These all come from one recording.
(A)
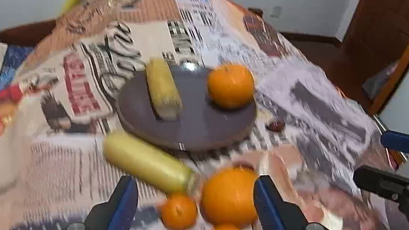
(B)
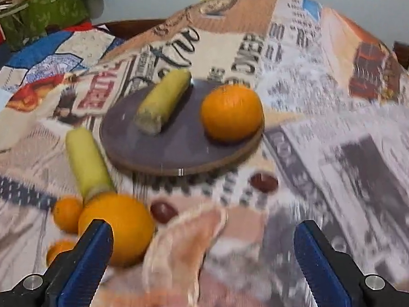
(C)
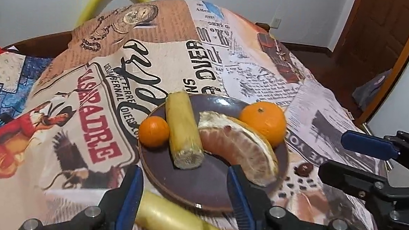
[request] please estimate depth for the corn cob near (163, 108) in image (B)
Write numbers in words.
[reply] Thirteen inches
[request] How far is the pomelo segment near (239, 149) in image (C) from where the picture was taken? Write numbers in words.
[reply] Ten inches
